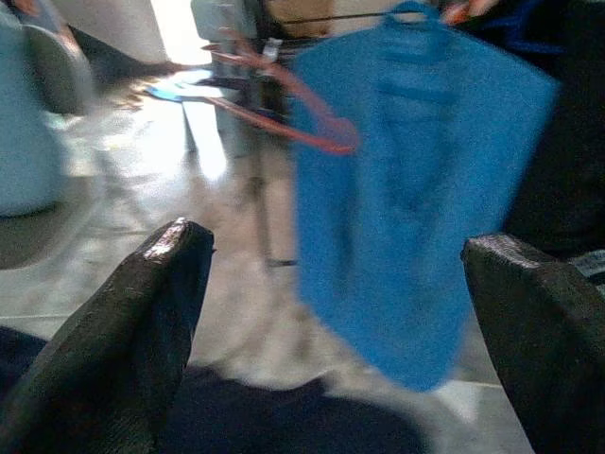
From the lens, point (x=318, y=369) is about 34.9 inches away.
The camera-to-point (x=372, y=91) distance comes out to 19.0 inches.
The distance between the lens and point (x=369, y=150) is 20.9 inches.
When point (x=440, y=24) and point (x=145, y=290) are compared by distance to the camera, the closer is point (x=145, y=290).
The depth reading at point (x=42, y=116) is 30.7 inches.
